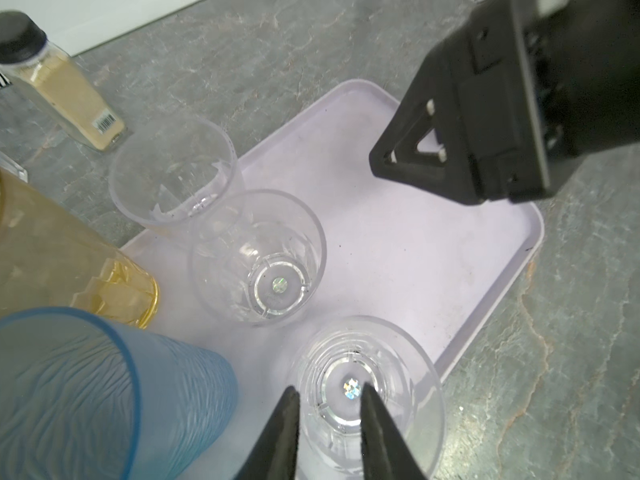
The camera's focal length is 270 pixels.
To approach the spice jar from its side facing away from the gripper, should you come in from the right or left, in the camera's view? left
On a centred gripper, which side is a bumper pad against the tray near 428,259 least needed, right or left? left
Suppose the spice jar and a cup placed at the exact middle of the image trade positions. Which way does the cup travel, left or right? left
